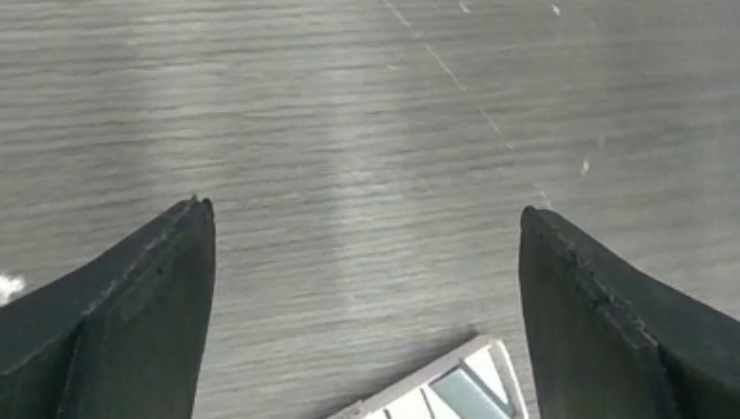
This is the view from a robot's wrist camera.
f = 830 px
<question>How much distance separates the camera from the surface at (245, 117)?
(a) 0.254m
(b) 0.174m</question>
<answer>a</answer>
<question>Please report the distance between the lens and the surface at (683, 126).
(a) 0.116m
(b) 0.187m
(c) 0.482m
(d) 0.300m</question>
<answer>d</answer>
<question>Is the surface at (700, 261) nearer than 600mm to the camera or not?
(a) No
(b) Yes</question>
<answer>b</answer>
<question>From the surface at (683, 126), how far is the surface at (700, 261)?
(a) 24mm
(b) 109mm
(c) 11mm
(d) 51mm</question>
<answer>d</answer>
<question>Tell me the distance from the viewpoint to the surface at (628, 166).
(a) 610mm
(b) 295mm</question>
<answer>b</answer>
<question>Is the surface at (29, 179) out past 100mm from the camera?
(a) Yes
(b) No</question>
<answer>a</answer>
